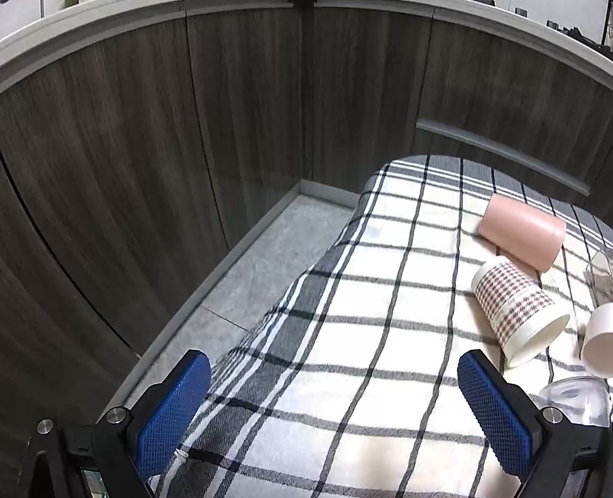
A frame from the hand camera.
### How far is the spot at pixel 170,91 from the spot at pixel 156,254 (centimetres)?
35 cm

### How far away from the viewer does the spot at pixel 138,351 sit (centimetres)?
63 cm

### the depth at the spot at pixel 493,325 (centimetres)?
23 cm

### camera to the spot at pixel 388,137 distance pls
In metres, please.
0.87 m

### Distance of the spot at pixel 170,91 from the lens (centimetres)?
48 cm

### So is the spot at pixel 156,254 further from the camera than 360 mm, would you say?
Yes

